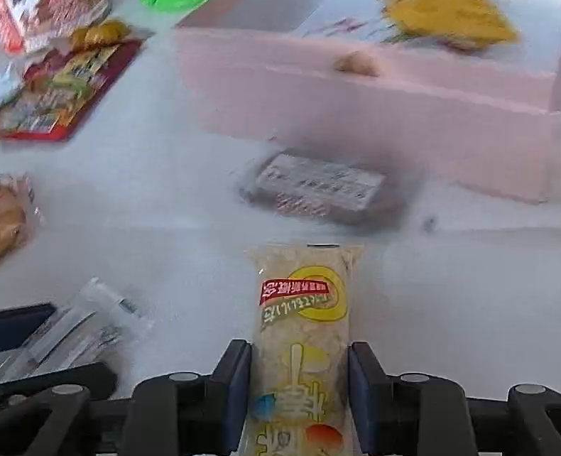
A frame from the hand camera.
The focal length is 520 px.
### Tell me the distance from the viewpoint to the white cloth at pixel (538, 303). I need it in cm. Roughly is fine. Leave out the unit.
19

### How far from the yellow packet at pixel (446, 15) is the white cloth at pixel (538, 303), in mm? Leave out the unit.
188

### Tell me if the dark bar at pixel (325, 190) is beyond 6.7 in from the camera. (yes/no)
yes

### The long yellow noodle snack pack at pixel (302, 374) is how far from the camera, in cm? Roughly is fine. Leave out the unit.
13

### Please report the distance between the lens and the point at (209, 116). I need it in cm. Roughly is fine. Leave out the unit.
30

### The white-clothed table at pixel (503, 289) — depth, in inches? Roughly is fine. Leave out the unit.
8

